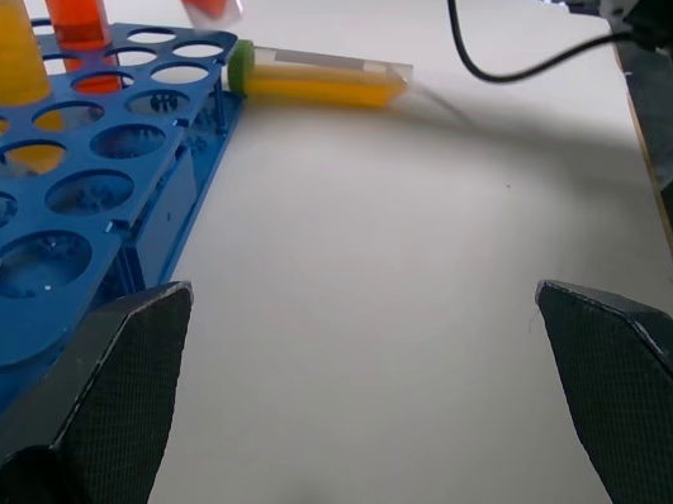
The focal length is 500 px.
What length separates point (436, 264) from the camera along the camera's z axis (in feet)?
0.714

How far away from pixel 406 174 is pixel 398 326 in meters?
0.110

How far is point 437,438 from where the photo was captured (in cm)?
15.5

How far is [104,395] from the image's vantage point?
6.4cm

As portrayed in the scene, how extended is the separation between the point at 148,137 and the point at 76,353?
16.1 cm

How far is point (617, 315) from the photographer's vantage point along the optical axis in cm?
7.7

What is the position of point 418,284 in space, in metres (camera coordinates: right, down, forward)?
(0.034, 0.013, 0.207)

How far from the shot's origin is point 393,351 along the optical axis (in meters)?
0.180

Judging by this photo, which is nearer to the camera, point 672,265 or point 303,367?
point 303,367

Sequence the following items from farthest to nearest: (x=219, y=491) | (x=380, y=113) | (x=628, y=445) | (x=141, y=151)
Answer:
1. (x=380, y=113)
2. (x=141, y=151)
3. (x=219, y=491)
4. (x=628, y=445)

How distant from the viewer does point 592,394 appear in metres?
0.084

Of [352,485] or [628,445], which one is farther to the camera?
[352,485]

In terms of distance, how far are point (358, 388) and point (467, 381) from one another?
0.038 m

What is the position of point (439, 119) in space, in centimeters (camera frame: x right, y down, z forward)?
(6.6, -8.6, 32.5)

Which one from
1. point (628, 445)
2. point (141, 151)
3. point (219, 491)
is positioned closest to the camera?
point (628, 445)

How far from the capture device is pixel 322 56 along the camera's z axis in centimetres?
33.3

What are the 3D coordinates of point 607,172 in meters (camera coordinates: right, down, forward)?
(0.154, -0.045, 0.288)

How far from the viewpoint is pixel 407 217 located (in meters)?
0.242

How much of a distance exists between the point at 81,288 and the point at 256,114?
205 mm

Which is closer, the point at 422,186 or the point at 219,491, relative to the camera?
the point at 219,491

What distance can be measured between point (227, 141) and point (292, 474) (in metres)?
0.197

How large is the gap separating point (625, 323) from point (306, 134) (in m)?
0.246

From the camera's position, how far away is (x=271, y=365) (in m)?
0.172
